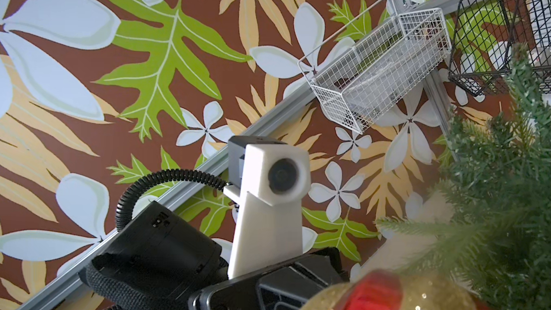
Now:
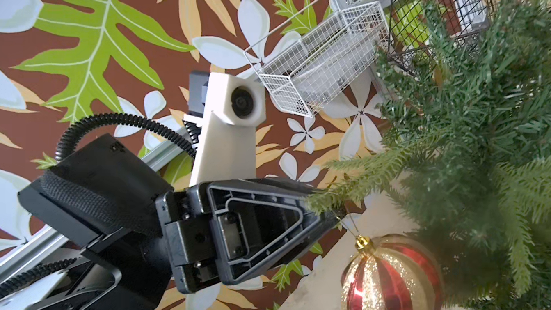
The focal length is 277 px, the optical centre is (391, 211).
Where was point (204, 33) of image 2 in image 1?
[261, 42]
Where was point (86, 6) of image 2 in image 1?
[157, 21]
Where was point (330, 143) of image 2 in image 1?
[376, 152]
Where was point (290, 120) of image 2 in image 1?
[338, 129]
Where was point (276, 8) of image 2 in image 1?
[332, 14]
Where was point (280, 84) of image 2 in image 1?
[329, 96]
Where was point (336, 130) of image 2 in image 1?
[383, 139]
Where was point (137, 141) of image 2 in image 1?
[195, 150]
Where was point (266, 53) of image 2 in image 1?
[319, 61]
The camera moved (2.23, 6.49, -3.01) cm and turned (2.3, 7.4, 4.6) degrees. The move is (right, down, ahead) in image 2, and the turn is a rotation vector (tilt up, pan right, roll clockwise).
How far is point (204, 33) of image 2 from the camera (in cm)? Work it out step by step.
Match in image 1: (261, 42)
Lens distortion: small, but non-square pixels can throw off triangulation
Depth by eye ~ 54.3 cm
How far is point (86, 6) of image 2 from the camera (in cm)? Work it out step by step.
Match in image 1: (157, 21)
Lens distortion: small, but non-square pixels can throw off triangulation
Depth by eye ~ 44.5 cm
